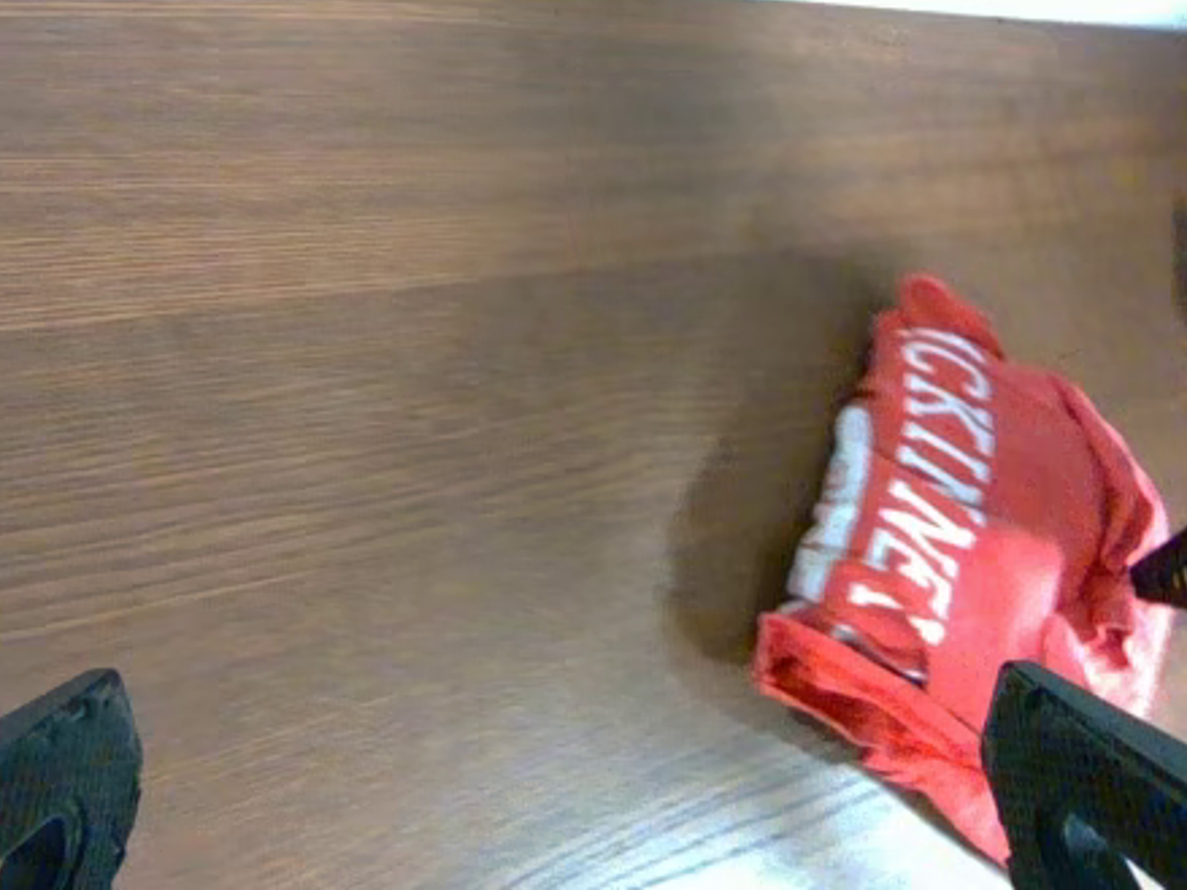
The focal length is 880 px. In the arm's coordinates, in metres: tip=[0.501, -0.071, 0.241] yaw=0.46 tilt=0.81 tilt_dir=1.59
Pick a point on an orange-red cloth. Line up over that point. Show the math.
Orange-red cloth: pixel (988, 509)
Where the gripper would land: (275, 655)
Gap right in the picture ≈ 0.311 m
Gap up in the picture ≈ 0.068 m
Picture right, in the arm's axes = (cos(yaw), sin(yaw)) = (cos(0.46), sin(0.46)) = (0.896, 0.444)
Picture up, in the arm's axes = (-sin(yaw), cos(yaw)) = (-0.444, 0.896)
Move = gap right × picture right + gap up × picture up = 0.311 × (0.896, 0.444) + 0.068 × (-0.444, 0.896) = (0.248, 0.199) m
New position = tip + move = (0.501, -0.071) + (0.248, 0.199) = (0.749, 0.128) m
Distance to move = √(0.248² + 0.199²) = 0.318 m
Lined up already (within 0.02 m)? 0.318 ≥ 0.02, so no
